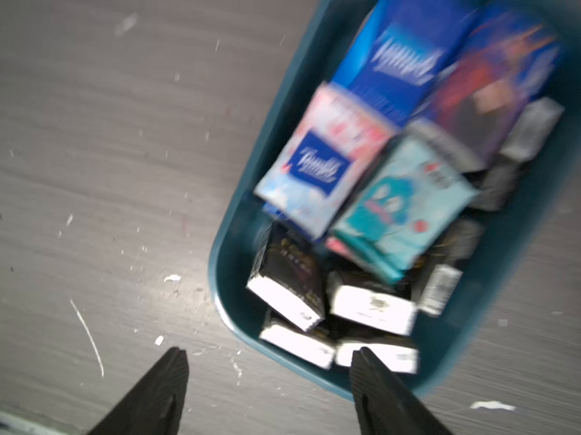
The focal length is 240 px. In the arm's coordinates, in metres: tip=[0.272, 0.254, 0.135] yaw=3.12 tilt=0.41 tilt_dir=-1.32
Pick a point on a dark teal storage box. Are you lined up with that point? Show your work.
Dark teal storage box: at (231, 263)
Spot straight below the gripper: (286, 300)
Gap right in the image ~ -0.040 m
Gap up in the image ~ 0.016 m
Image right, in the arm's axes = (cos(yaw), sin(yaw)) = (cos(3.12), sin(3.12)) = (-1.000, 0.022)
Image up, in the arm's axes = (-sin(yaw), cos(yaw)) = (-0.022, -1.000)
Move = gap right * image right + gap up * image up = -0.040 * (-1.000, 0.022) + 0.016 * (-0.022, -1.000) = (0.040, -0.017) m
New position = tip + move = (0.272, 0.254) + (0.040, -0.017) = (0.312, 0.237) m
Distance to move = sqrt(0.040**2 + (-0.017)**2) = 0.043 m
Lined up (within 0.02 m)? 0.043 >= 0.02, so no
